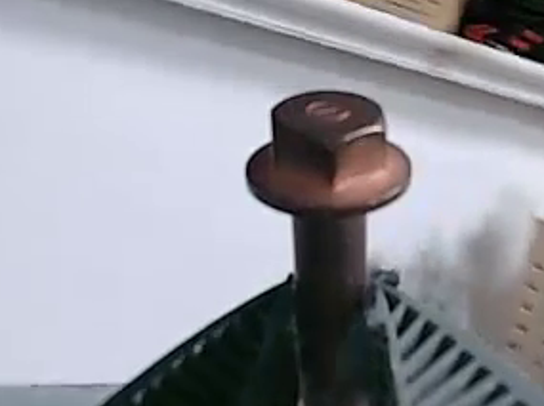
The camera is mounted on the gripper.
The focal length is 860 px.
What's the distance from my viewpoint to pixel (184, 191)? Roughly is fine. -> 538 mm
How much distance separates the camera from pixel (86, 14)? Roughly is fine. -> 476 mm
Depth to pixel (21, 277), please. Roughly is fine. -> 502 mm
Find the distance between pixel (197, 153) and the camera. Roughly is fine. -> 536 mm
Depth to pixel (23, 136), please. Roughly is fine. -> 479 mm
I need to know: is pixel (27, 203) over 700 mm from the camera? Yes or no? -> no
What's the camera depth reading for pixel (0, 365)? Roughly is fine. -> 510 mm
